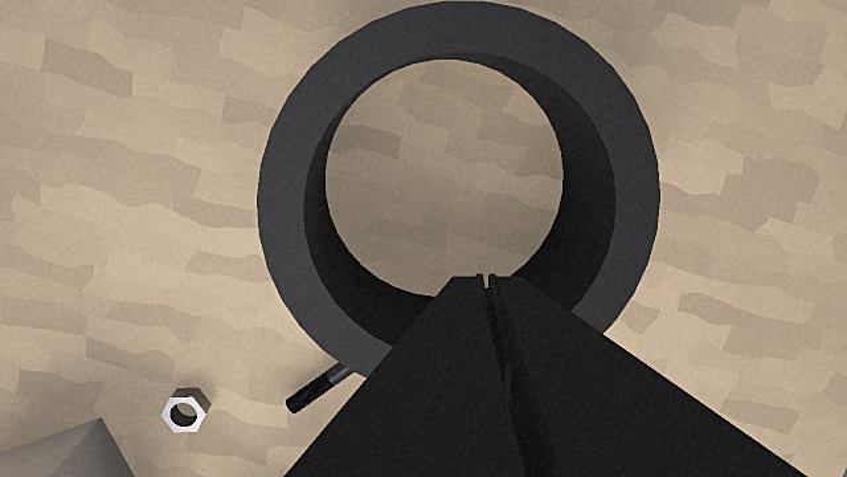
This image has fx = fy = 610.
Q1. How far in front of the end effector tip, along its axis, is the nut near [181, 419] in cm?
A1. ~6.8 centimetres.

Q2. How far does the hand need to go straight ahead to be even with the bolt near [318, 387] in cm?
A2. ~7.0 centimetres.

Q3. Determine the lateral and vertical displacement of the end effector required to align it with the bolt near [318, 387] in the end effector's frame. Report lengths in cm.
A3. Left: 4.5 centimetres and down: 8.3 centimetres.

Q4. Tell me how much farther the gripper must advance to line up with the roll of tape near [581, 118]. Report lengths in cm.
A4. ~6.2 centimetres.

Q5. Which of the spot at [312, 114] and the spot at [65, 428] is closer to the fingertips?
A5. The spot at [312, 114].

Q6. Fingertips: closer than 7 centimetres to the spot at [102, 305]? (Y/N)
A6. N.

